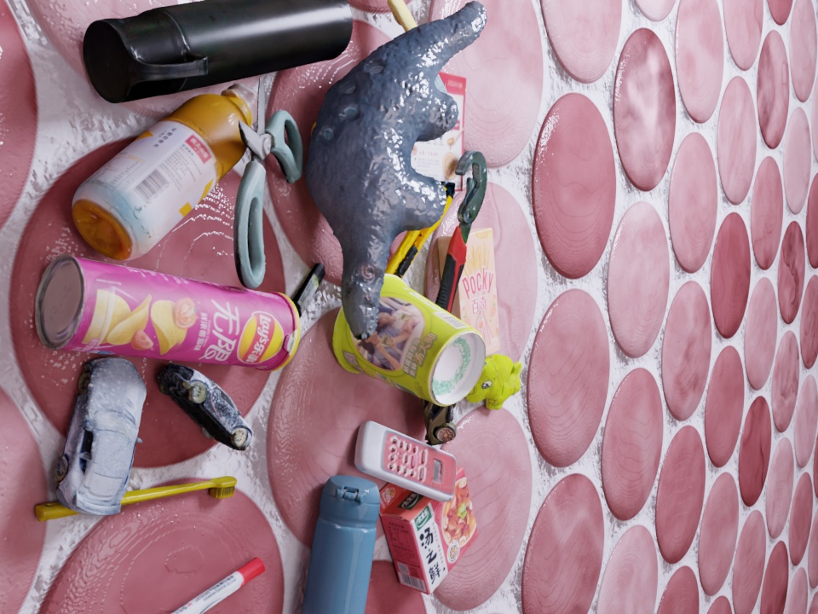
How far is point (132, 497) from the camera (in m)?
0.636
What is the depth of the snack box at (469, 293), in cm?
95.5
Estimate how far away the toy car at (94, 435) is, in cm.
59.7
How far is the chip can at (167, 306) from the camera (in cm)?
62.1
